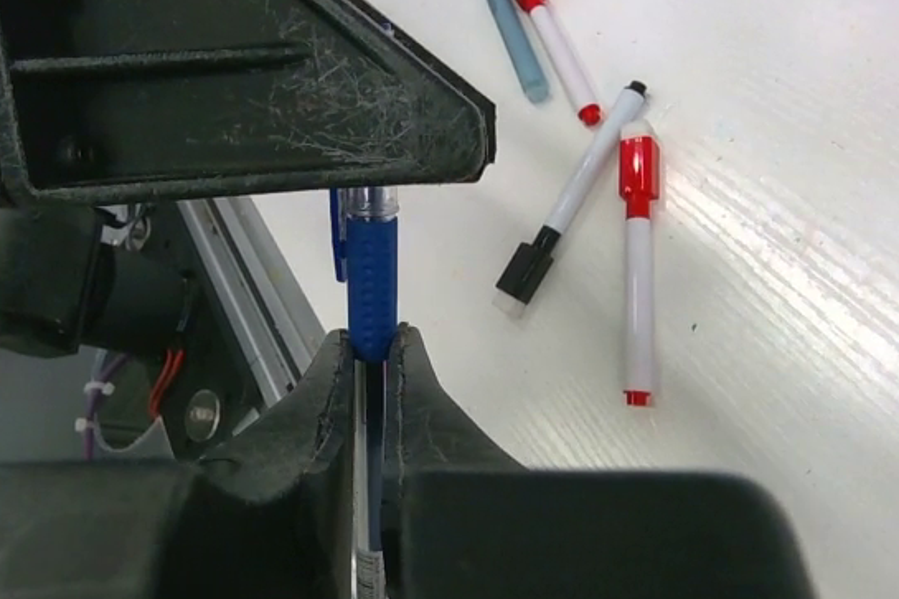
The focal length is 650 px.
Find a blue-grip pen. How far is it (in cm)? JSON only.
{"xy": [505, 14], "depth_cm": 32.2}
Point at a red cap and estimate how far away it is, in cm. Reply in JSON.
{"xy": [637, 155], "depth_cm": 25.3}
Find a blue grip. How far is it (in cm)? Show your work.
Pixel: (370, 238)
Edges: (371, 221), (371, 362)
Span in pixels = 362 - 221 = 141 px
Real span ≈ 2.9 cm
Distance from the camera = focal length · real span / span in pixels = 650 · 2.9 / 141 = 13.4 cm
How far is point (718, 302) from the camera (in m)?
0.231
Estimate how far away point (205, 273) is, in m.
0.413
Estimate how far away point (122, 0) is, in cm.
11.0
